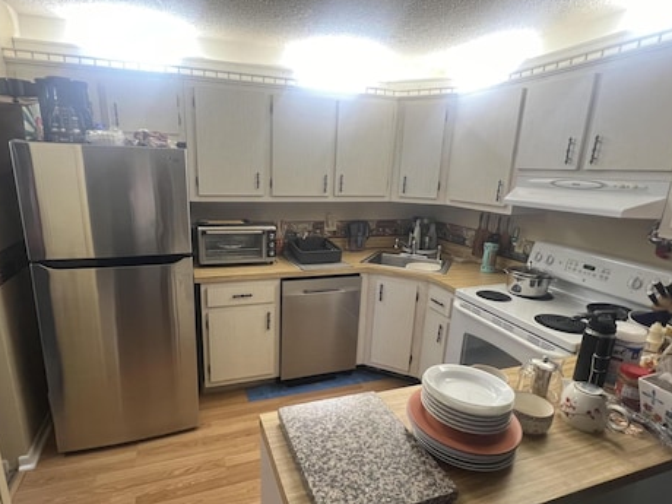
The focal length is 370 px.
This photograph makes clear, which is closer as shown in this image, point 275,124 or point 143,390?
point 143,390

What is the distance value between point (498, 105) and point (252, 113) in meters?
1.53

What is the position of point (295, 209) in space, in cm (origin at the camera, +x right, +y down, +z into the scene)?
(-34, -33, 295)

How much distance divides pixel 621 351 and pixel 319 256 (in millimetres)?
1772

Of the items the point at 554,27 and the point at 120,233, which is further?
the point at 554,27

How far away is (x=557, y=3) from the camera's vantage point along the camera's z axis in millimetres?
1941

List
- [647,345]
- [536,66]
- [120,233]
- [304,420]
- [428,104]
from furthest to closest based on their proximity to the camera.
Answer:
[428,104]
[536,66]
[120,233]
[647,345]
[304,420]

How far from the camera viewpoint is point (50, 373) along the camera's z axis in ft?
5.69

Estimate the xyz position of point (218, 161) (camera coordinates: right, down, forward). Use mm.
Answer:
(-784, -588, 2405)

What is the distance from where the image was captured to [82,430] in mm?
1835

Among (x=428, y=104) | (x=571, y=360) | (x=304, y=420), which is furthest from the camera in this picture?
(x=428, y=104)

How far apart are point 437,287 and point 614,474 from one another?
164 centimetres

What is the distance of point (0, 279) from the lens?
5.31 feet

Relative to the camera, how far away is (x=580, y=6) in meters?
1.98

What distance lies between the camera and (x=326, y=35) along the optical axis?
93.3 inches

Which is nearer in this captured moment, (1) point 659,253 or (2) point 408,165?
(1) point 659,253

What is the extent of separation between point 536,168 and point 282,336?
182cm

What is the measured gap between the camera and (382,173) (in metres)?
2.86

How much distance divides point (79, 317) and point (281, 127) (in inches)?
65.6

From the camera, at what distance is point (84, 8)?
1.98 meters

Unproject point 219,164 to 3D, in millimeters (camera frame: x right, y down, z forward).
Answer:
(-777, -571, 2412)

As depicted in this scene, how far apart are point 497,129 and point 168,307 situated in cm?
217

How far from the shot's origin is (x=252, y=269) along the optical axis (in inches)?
93.5
